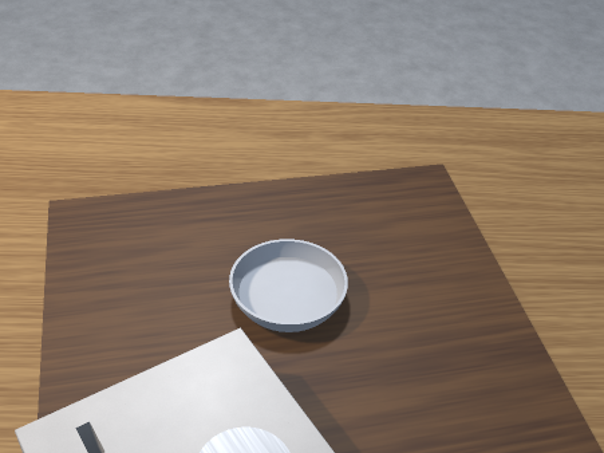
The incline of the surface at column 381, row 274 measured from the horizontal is 0°.
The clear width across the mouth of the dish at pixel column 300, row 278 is 8.2 cm.
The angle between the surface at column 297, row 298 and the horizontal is 0°.
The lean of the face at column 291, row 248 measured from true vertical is 21°.
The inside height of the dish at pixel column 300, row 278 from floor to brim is 1.3 cm.
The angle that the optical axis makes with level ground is 42°.
